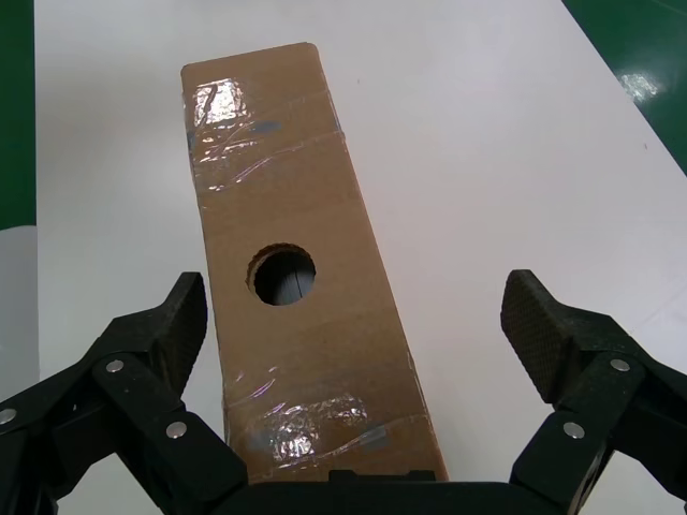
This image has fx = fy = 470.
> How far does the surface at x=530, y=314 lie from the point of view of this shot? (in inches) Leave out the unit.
5.2
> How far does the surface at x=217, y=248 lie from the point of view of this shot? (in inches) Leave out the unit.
5.6
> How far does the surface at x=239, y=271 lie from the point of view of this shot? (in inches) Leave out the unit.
5.5
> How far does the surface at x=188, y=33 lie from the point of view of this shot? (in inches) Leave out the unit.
19.9
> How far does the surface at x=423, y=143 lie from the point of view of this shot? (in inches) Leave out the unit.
17.3
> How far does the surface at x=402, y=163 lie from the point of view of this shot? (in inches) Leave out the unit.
17.1
